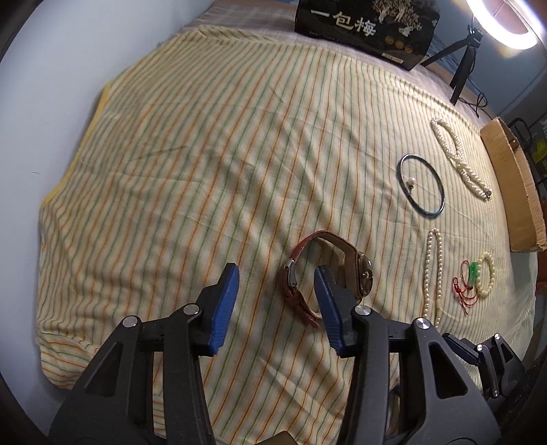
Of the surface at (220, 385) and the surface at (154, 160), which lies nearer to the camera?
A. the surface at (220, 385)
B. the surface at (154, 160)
A.
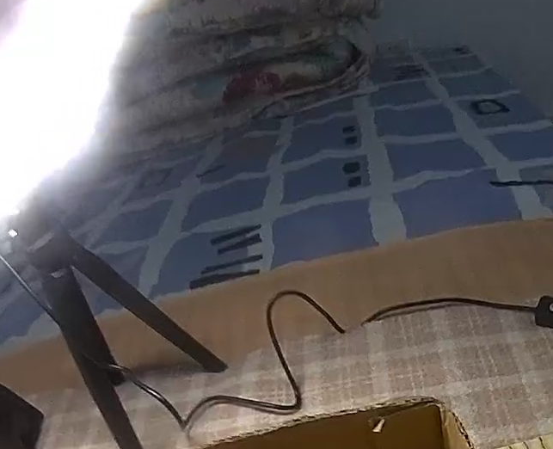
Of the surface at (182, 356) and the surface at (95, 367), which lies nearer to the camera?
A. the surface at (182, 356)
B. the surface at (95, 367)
B.
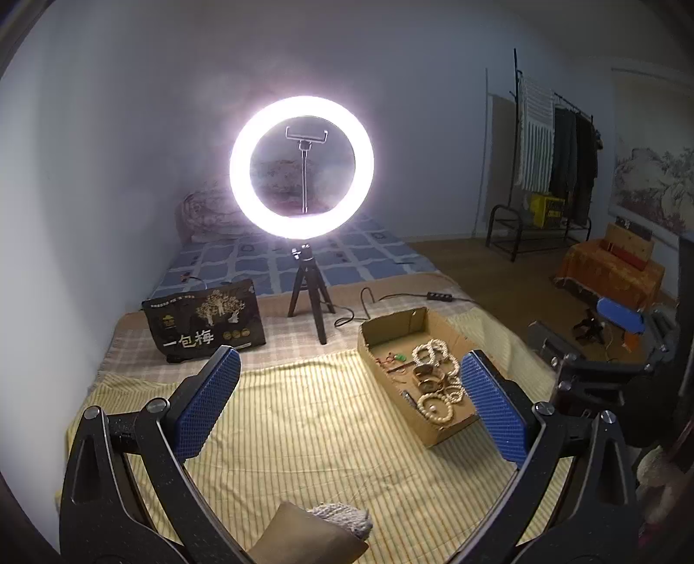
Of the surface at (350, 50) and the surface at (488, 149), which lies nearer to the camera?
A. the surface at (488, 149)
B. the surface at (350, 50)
B.
